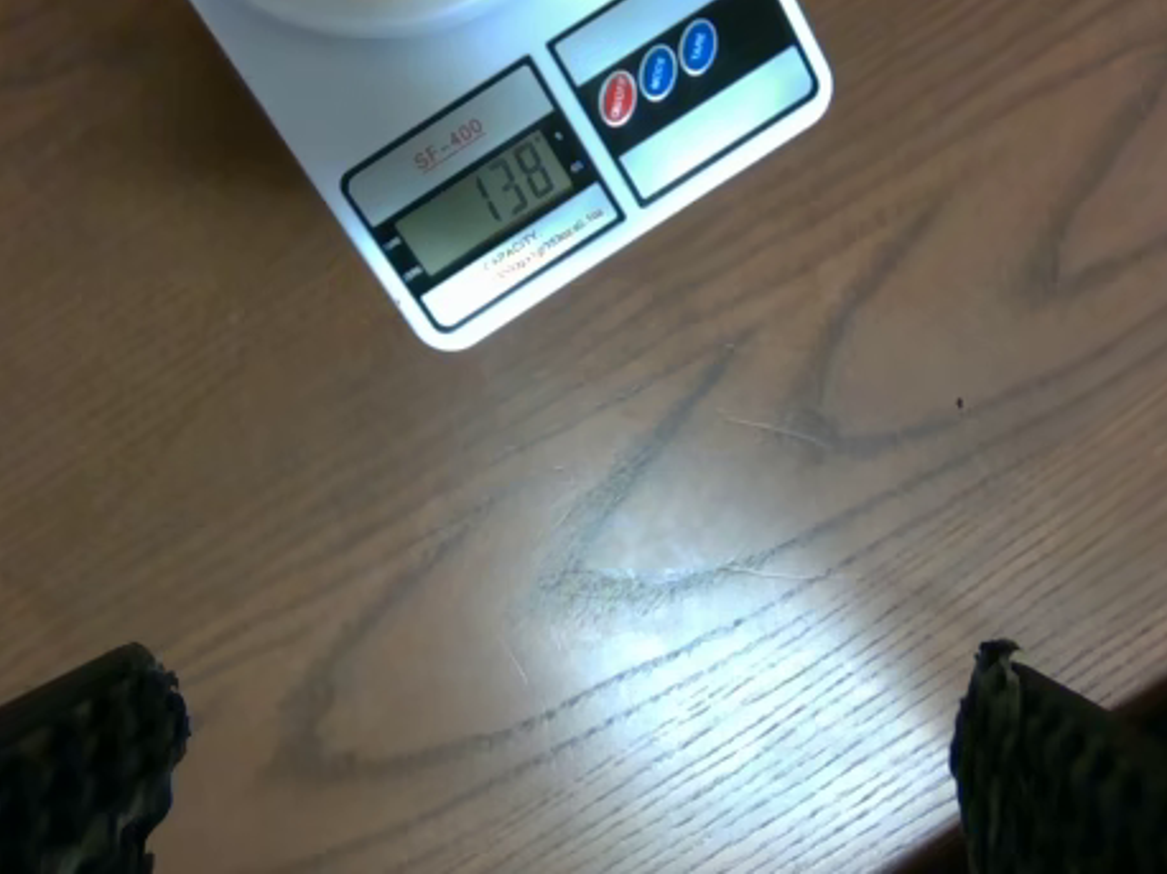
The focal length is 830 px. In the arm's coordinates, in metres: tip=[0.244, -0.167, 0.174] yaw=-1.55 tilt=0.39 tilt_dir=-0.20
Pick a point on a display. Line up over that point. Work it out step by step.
Display: at (495, 197)
Spot straight below the gripper: (526, 477)
Error right in the image ~ -0.009 m
Error up in the image ~ 0.087 m
Image right, in the arm's axes = (cos(yaw), sin(yaw)) = (cos(-1.55), sin(-1.55)) = (0.021, -1.000)
Image up, in the arm's axes = (-sin(yaw), cos(yaw)) = (1.000, 0.021)
Move = error right * image right + error up * image up = -0.009 * (0.021, -1.000) + 0.087 * (1.000, 0.021) = (0.087, 0.011) m
Target = tip + move = (0.244, -0.167) + (0.087, 0.011) = (0.331, -0.156) m
Length of the move = sqrt(0.087**2 + 0.011**2) = 0.088 m
Already lined up (within 0.02 m)? 0.088 >= 0.02, so no
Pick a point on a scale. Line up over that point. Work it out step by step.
Scale: at (510, 136)
Spot straight below the gripper: (526, 477)
Error right in the image ~ -0.005 m
Error up in the image ~ 0.105 m
Image right, in the arm's axes = (cos(yaw), sin(yaw)) = (cos(-1.55), sin(-1.55)) = (0.021, -1.000)
Image up, in the arm's axes = (-sin(yaw), cos(yaw)) = (1.000, 0.021)
Move = error right * image right + error up * image up = -0.005 * (0.021, -1.000) + 0.105 * (1.000, 0.021) = (0.105, 0.007) m
Target = tip + move = (0.244, -0.167) + (0.105, 0.007) = (0.349, -0.160) m
Length of the move = sqrt(0.105**2 + 0.007**2) = 0.105 m
Already lined up (within 0.02 m)? 0.105 >= 0.02, so no
